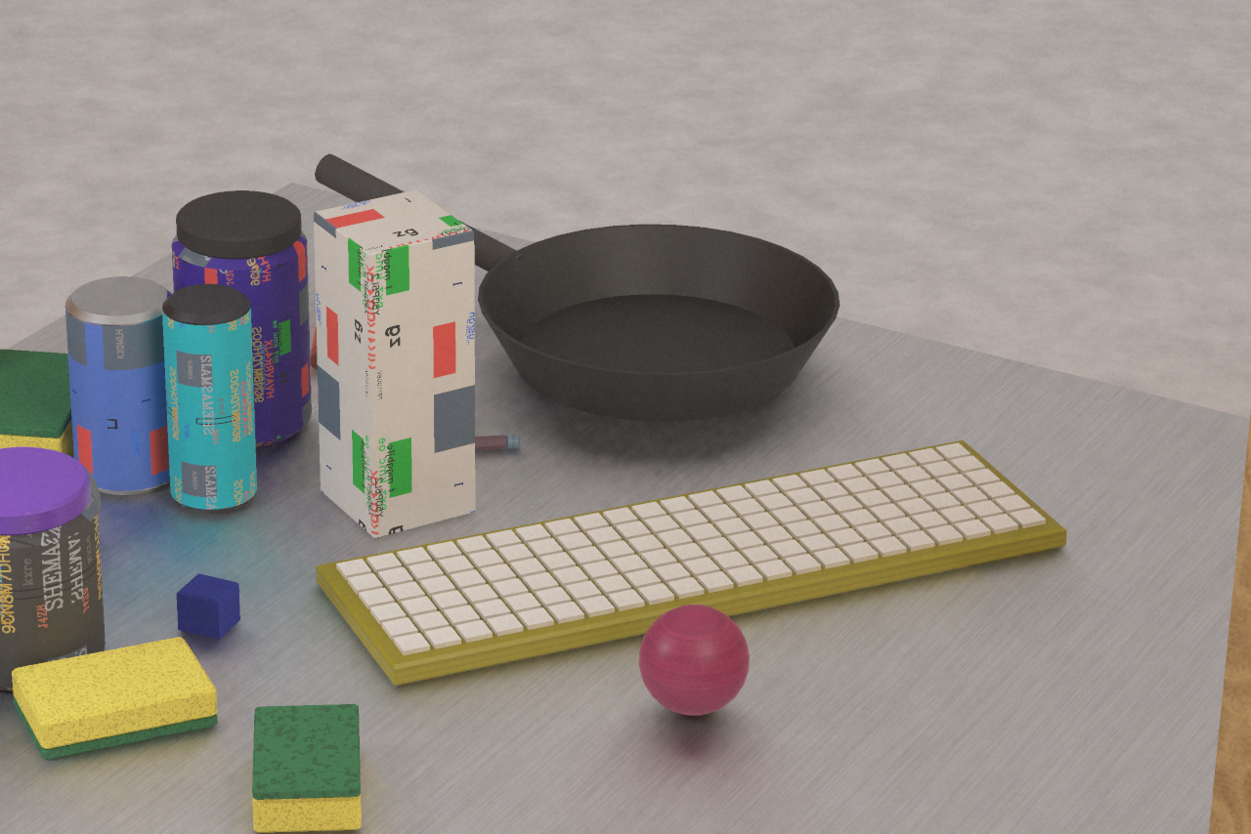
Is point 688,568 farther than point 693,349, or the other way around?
point 693,349

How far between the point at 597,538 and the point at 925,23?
2752 mm

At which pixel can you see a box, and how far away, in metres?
[396,361], 2.208 metres

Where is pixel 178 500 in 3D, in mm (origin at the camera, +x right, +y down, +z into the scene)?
(-274, 51, 2280)

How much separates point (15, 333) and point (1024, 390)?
179.3 centimetres

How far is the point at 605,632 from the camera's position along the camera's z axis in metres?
2.139

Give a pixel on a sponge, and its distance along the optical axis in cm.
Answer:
(113, 697), 203.4 cm

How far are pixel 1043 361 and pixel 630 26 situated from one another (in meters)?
1.090

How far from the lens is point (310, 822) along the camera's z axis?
1.956m

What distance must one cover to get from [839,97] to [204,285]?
2.460 metres

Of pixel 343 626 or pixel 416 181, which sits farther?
pixel 416 181

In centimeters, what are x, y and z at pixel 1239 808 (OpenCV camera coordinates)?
(24.6, 15.7, 149.0)

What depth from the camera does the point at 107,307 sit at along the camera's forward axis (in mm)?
2255

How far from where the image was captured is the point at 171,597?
2.184 meters

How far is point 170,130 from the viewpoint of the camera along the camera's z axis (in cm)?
451.0

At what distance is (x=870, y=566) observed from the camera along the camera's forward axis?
220.1 centimetres

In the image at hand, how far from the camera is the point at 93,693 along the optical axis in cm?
203.7

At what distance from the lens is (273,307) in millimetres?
2316

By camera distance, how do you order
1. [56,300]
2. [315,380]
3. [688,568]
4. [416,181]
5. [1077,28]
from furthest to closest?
[1077,28], [416,181], [56,300], [315,380], [688,568]
